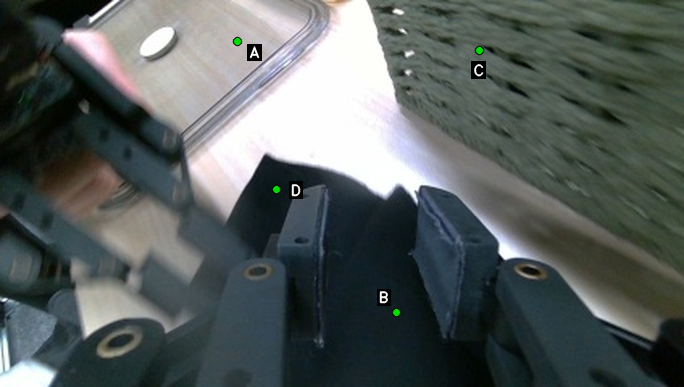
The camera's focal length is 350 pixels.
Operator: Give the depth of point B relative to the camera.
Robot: 117 mm
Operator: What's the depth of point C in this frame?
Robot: 110 mm
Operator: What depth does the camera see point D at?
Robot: 183 mm
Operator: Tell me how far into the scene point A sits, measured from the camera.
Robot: 269 mm
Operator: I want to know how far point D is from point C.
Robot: 115 mm
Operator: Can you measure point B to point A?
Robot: 239 mm
